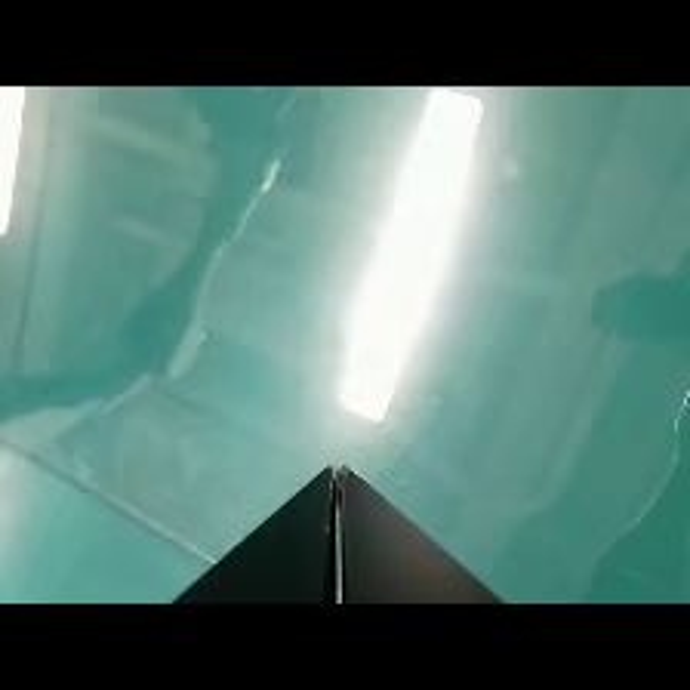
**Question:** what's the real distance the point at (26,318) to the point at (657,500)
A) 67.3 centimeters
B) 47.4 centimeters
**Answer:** B)

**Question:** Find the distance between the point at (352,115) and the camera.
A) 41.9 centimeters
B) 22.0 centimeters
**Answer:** A)

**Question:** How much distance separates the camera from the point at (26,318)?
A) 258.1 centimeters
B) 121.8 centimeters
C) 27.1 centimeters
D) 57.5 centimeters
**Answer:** D)

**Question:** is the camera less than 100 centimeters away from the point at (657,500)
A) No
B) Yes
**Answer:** B)

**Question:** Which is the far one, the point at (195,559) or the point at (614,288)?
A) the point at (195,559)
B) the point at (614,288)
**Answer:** A)

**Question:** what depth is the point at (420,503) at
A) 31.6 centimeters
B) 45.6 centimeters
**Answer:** B)

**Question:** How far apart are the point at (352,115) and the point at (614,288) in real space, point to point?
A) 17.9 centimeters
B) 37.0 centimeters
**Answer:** A)

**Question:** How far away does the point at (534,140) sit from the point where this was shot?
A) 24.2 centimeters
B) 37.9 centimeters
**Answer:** B)

